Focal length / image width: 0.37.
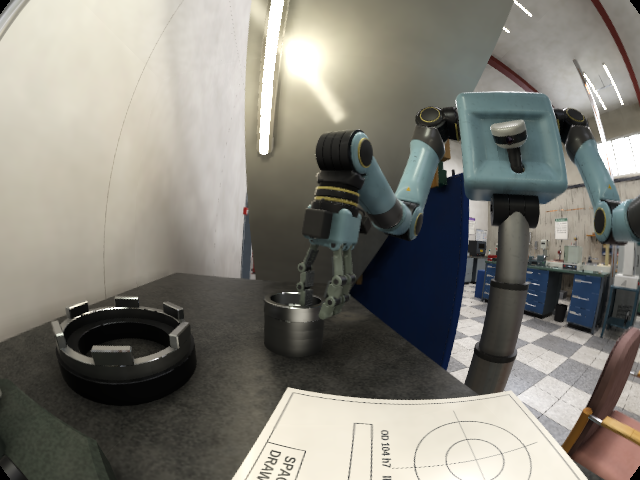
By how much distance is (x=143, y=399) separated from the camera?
0.503ft

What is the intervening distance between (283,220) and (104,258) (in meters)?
0.929

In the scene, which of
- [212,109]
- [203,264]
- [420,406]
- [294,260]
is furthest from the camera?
[294,260]

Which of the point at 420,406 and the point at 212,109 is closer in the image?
the point at 420,406

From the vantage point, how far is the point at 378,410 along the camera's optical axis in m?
0.205

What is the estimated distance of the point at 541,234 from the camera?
4.680m

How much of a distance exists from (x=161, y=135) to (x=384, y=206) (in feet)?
2.648

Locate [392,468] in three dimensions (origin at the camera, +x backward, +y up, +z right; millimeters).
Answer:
(-121, -185, 59)

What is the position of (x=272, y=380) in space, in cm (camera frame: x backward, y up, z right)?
(-25.7, -17.7, -6.0)

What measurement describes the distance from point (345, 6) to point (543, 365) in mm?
2943

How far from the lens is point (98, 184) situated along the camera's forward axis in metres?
0.389

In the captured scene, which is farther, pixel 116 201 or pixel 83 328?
pixel 116 201

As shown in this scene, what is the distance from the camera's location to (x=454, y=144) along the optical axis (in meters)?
6.682

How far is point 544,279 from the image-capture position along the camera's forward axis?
8.348ft

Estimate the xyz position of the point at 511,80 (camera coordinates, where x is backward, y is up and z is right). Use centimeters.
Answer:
(-298.5, 337.6, 405.4)

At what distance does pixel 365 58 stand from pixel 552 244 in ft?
24.009

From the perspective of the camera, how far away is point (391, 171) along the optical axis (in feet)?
3.342

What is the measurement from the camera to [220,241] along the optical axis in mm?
1784

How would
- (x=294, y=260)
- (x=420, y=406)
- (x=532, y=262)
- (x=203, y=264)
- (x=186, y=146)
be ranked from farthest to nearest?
(x=532, y=262)
(x=294, y=260)
(x=203, y=264)
(x=186, y=146)
(x=420, y=406)

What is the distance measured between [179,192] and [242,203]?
1819 mm

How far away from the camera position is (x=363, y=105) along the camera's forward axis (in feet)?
2.476

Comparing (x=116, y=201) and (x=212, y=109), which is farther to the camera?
(x=212, y=109)

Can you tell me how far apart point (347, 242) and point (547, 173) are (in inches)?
22.04
